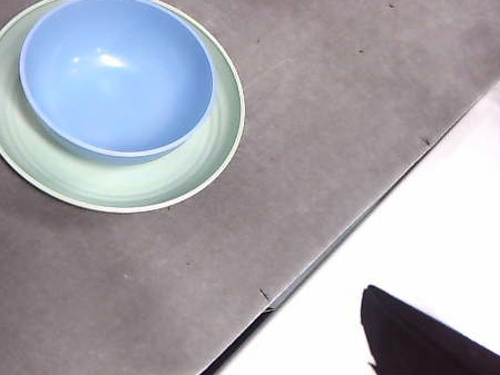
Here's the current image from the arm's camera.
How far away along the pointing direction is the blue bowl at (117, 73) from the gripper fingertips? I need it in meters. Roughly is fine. 0.31 m
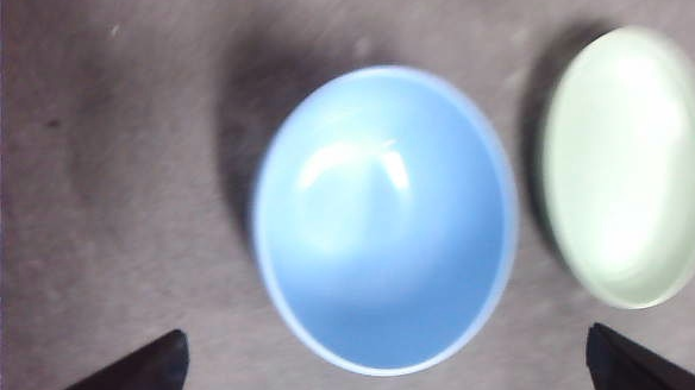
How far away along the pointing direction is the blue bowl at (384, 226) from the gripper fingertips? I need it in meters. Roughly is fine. 0.17 m
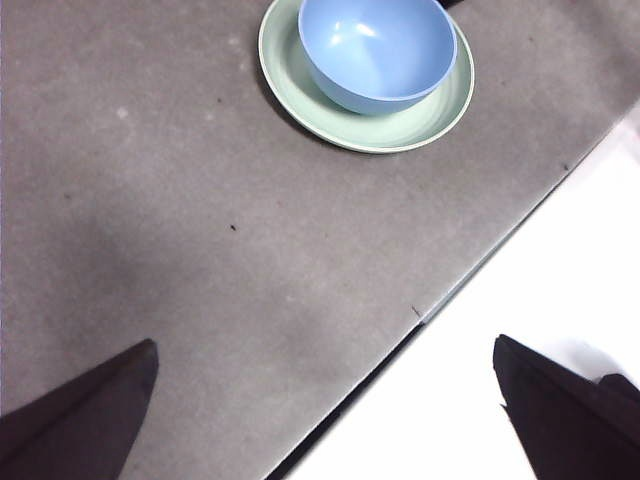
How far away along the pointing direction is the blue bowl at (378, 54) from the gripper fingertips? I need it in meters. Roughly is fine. 0.37 m
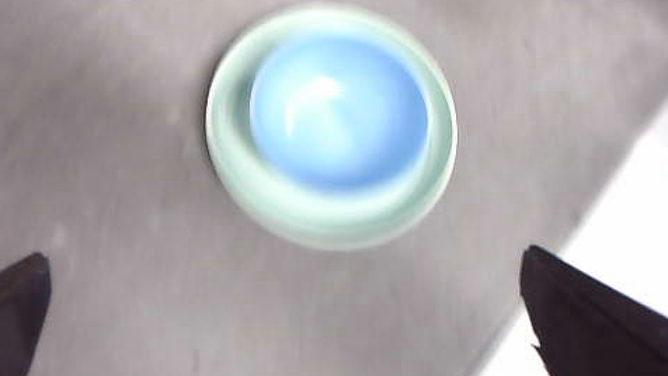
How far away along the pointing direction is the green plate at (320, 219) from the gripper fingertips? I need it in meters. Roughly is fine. 0.32 m
